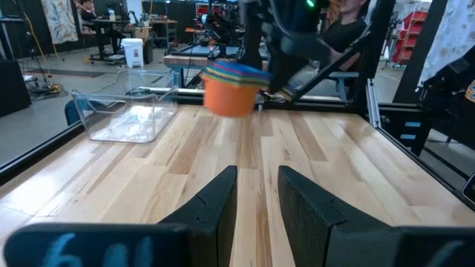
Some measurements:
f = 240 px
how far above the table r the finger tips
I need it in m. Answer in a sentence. The tool tip's height over the table is 0.183m.
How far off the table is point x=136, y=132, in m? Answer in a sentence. Point x=136, y=132 is 0.021m above the table.
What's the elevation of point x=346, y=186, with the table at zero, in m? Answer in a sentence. Measured up from the table, point x=346, y=186 is at 0.000m.
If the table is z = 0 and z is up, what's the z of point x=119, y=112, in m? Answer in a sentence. Measured up from the table, point x=119, y=112 is at 0.066m.
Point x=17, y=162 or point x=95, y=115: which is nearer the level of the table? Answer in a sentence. The one that's lower is point x=17, y=162.
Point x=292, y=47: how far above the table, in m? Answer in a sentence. Point x=292, y=47 is 0.221m above the table.
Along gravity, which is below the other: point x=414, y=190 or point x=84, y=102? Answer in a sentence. The one that's lower is point x=414, y=190.
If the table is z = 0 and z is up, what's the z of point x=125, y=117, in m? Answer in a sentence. Relative to the table, the height of point x=125, y=117 is 0.054m.
